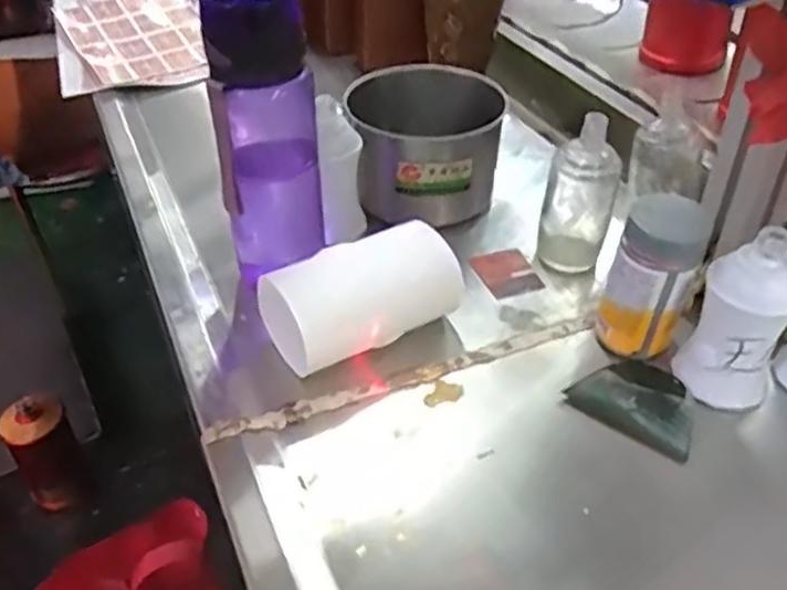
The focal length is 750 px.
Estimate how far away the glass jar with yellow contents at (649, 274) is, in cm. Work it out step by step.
Endpoints: (679, 195), (626, 357)
Actual span ≈ 11.4 cm
Apparent span = √((679 − 626)² + (357 − 195)²) = 170 px
Depth = focal length × actual span ÷ apparent span = 750 × 11.4 ÷ 170 = 50.3 cm
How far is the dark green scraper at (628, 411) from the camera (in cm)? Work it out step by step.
Endpoints: (563, 390), (688, 454)
Actual span ≈ 9.3 cm
Apparent span = √((688 − 563)² + (454 − 390)²) = 140 px
Depth = focal length × actual span ÷ apparent span = 750 × 9.3 ÷ 140 = 49.8 cm
